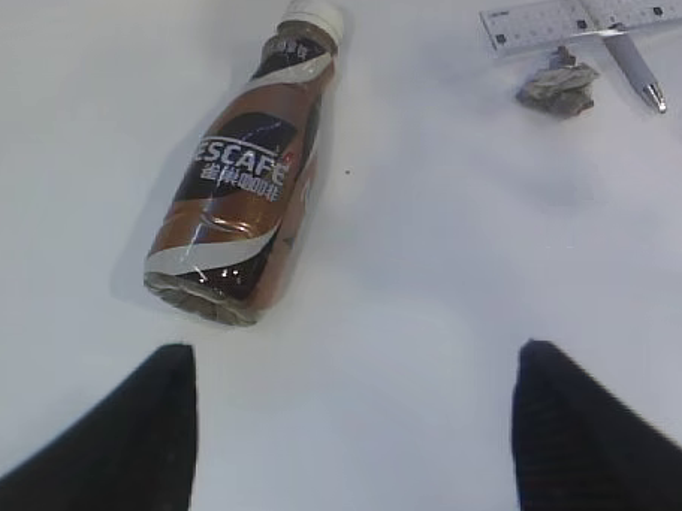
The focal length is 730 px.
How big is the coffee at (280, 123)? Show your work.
Physical size: about 16.8 cm
Edges: (196, 314), (333, 6)
Size in pixels = sqrt((333 - 196)^2 + (314 - 6)^2) = 337 px
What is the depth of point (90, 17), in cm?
41.0
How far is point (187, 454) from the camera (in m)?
0.111
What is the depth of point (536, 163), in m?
0.389
